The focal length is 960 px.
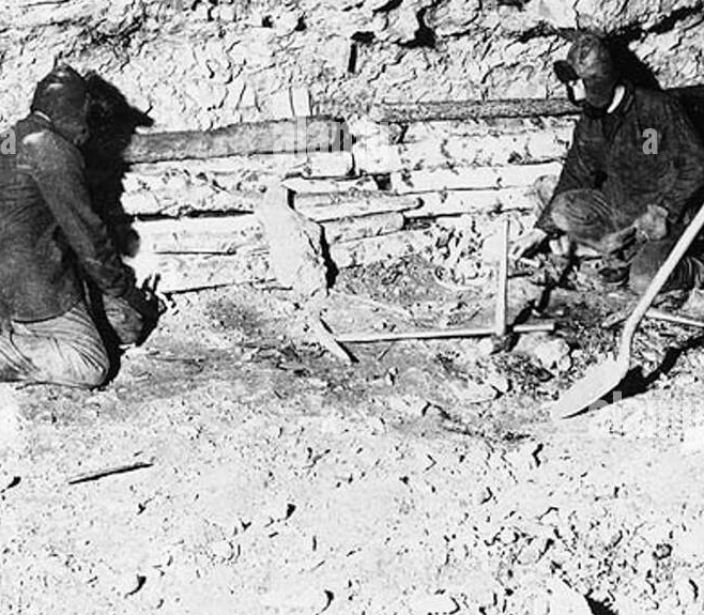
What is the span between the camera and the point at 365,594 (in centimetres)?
335

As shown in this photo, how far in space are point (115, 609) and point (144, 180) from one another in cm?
280

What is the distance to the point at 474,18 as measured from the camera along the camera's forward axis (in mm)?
5730

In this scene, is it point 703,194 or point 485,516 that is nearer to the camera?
point 485,516

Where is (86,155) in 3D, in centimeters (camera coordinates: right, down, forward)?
(-152, -87, 540)

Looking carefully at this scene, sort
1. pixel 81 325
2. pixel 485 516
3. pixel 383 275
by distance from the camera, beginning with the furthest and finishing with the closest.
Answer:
pixel 383 275
pixel 81 325
pixel 485 516

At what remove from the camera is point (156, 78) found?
5.57 m

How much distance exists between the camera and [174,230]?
535 cm

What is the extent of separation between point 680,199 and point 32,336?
355 cm

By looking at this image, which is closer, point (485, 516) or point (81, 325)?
point (485, 516)

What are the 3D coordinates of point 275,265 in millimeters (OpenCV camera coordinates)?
(-435, -242, 5444)

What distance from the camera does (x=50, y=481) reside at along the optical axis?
393 centimetres

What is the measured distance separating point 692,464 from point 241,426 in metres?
1.84

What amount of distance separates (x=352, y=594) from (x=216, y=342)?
78.1 inches

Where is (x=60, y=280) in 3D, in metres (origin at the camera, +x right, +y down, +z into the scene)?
(-1.42, -0.13, 4.67)

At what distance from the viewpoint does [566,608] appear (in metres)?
3.20

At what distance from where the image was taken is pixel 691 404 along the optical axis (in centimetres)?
428

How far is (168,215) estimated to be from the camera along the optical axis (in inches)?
216

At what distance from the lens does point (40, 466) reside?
4015mm

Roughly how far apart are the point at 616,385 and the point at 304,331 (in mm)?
1643

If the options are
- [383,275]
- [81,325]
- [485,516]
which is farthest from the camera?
[383,275]

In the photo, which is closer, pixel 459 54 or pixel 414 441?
pixel 414 441

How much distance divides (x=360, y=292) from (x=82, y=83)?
75.2 inches
